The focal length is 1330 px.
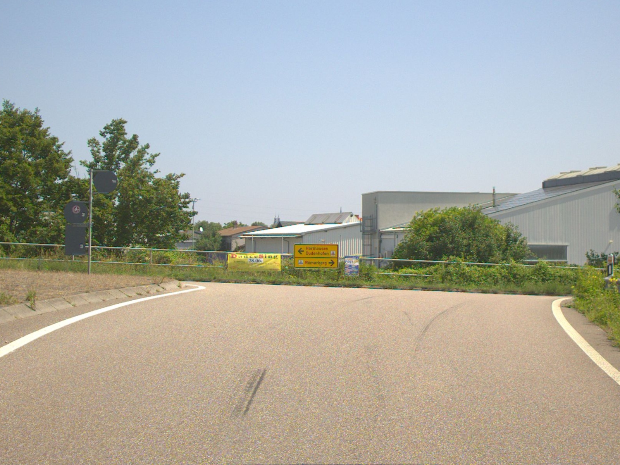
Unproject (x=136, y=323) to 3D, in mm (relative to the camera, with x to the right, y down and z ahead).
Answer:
(-2177, 1131, 16658)

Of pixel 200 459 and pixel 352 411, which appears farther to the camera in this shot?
pixel 352 411

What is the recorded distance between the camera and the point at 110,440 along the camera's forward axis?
860 cm

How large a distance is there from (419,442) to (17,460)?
259 cm

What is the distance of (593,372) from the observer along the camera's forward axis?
13.4 meters

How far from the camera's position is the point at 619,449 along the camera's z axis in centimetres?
878

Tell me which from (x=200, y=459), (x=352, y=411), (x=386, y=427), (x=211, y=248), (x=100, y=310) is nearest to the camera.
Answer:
(x=200, y=459)

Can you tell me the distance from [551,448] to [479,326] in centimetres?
999

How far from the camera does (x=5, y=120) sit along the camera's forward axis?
56571 millimetres

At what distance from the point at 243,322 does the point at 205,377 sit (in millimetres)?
5889

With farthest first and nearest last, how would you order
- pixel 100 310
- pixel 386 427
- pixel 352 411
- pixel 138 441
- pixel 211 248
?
pixel 211 248
pixel 100 310
pixel 352 411
pixel 386 427
pixel 138 441

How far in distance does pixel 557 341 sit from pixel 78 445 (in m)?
9.62

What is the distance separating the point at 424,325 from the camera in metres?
18.2

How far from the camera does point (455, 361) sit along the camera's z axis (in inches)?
536

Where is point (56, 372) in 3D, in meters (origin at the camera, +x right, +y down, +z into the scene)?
(-2.24, 1.23, 11.77)

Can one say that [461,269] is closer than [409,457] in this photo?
No

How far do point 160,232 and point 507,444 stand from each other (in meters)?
48.6

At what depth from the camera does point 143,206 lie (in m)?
54.7

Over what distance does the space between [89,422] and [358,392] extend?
8.70 feet

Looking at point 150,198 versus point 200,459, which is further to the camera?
point 150,198

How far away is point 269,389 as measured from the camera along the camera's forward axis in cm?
1095

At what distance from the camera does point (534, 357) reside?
1456 cm

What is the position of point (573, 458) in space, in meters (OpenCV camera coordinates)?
(1.67, 1.43, 8.41)
